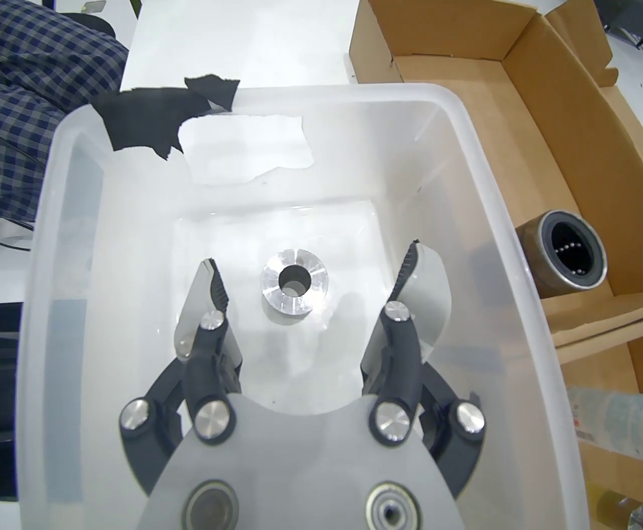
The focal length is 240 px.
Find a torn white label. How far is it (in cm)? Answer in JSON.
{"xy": [245, 150], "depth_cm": 13.8}
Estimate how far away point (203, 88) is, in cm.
10.4
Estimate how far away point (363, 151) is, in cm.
15.5
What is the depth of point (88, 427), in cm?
9.6
